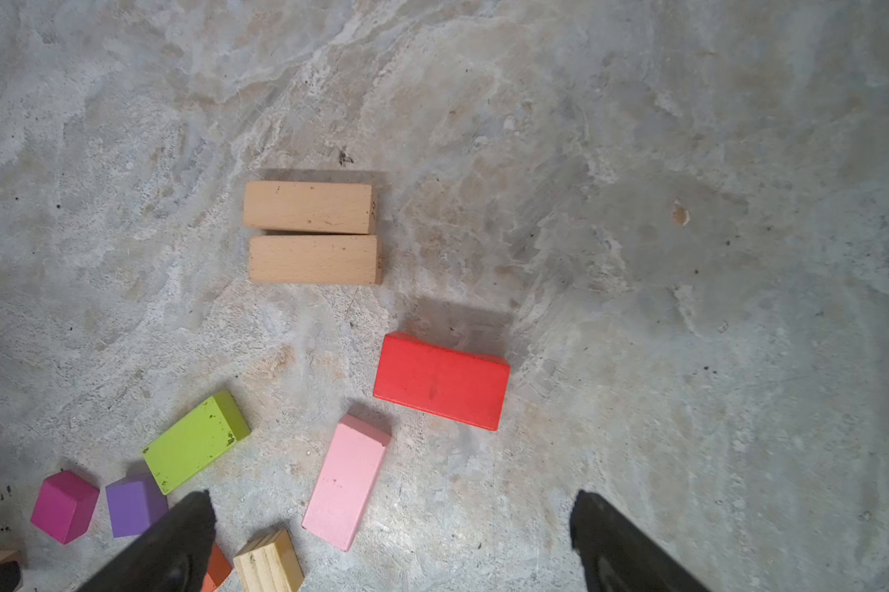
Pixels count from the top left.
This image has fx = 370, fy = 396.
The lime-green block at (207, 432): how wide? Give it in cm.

3.0

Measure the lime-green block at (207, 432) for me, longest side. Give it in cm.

6.4

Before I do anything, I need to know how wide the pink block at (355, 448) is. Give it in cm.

2.8

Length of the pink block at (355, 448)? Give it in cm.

6.4

